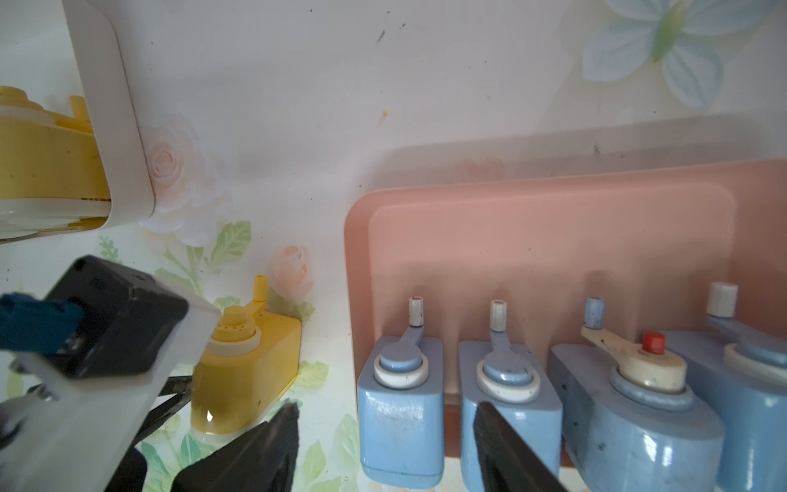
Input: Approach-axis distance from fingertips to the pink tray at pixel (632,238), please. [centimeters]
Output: 11.9 centimeters
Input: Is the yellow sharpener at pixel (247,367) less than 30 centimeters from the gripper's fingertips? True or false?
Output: True
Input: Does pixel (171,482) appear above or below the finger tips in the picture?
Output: Below
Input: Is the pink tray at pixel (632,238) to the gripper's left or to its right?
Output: Right
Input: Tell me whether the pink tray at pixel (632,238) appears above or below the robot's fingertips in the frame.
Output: Above
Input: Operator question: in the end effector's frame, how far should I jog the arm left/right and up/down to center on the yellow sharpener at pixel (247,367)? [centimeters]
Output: Left by 9.3 centimeters, down by 5.6 centimeters
